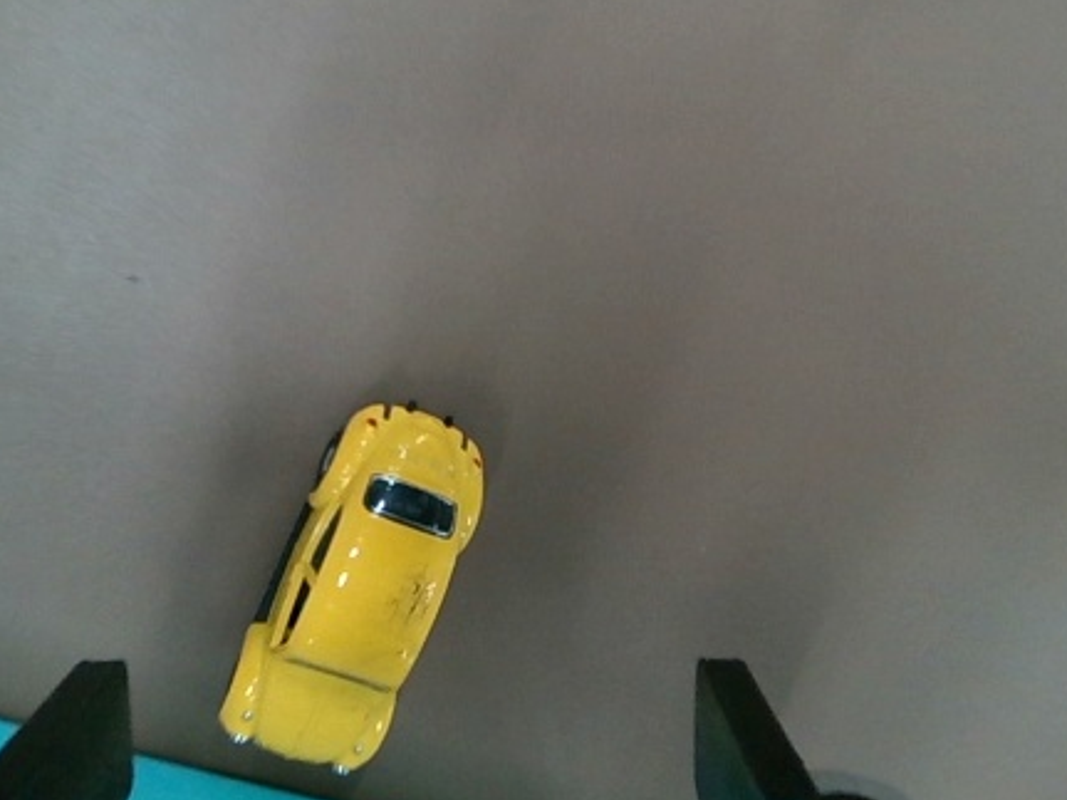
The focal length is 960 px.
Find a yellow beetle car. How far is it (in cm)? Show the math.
Position in the image: (355, 595)
Edges: (284, 756), (431, 417)
Apparent span = √((431 - 284)² + (756 - 417)²) = 369 px
True span ≈ 9.8 cm
Distance from the camera = focal length · true span / apparent span = 960 · 9.8 / 369 = 25.5 cm
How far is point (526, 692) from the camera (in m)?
0.300
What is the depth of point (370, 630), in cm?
24.9
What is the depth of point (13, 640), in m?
0.265
